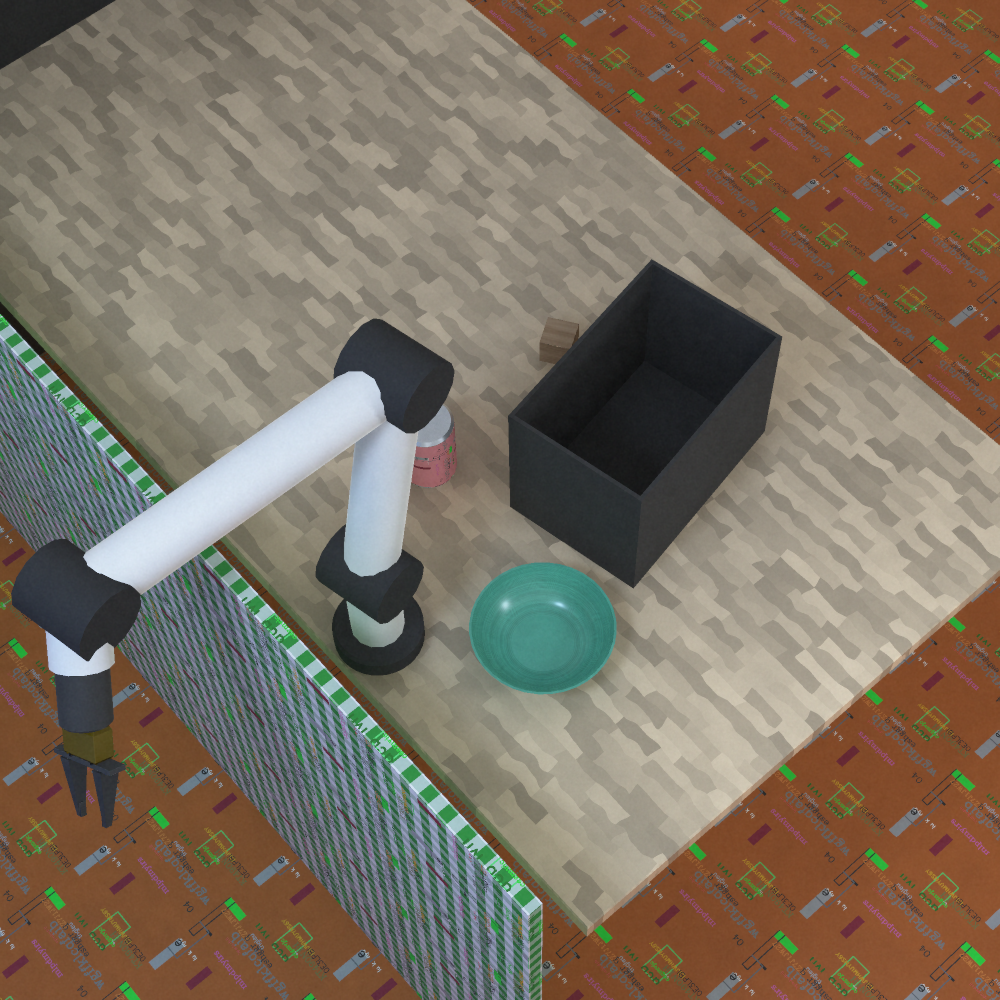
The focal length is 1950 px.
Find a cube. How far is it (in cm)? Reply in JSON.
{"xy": [557, 339], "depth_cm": 264.4}
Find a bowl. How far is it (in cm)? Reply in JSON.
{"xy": [542, 628], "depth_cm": 246.7}
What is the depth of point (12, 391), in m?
2.545
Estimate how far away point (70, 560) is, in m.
1.959
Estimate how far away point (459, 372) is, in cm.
267.3
